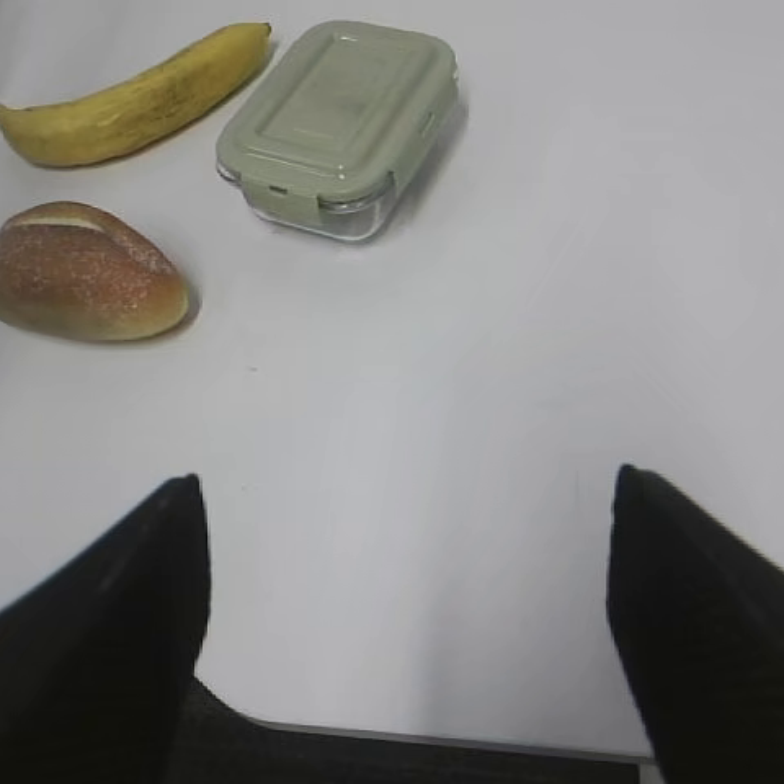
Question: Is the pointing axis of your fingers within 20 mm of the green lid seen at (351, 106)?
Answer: No.

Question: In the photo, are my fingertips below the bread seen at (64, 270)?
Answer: Yes.

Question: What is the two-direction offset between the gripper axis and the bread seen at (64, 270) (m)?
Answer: Left by 0.160 m / down by 0.047 m.

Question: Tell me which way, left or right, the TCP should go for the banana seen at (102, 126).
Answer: Left.

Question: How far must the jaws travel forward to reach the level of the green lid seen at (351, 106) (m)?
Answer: 0.355 m.

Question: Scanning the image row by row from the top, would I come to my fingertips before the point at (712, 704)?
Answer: Yes.

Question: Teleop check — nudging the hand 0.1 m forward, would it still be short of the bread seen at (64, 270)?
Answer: Yes.

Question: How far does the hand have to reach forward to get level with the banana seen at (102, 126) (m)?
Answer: 0.413 m.

